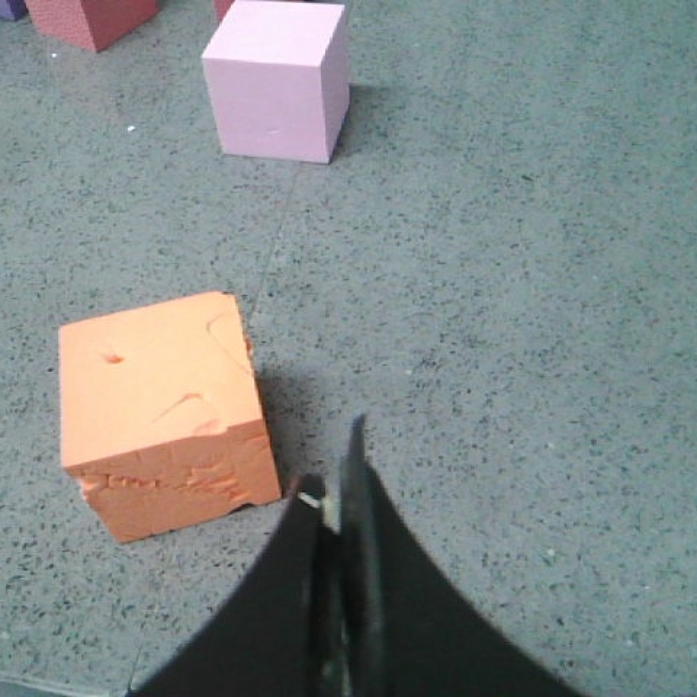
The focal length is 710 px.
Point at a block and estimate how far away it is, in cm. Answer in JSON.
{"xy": [166, 450], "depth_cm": 22.8}
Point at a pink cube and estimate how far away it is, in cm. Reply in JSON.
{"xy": [89, 25], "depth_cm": 47.4}
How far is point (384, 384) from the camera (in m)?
0.305
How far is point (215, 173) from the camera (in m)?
0.401
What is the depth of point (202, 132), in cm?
42.5
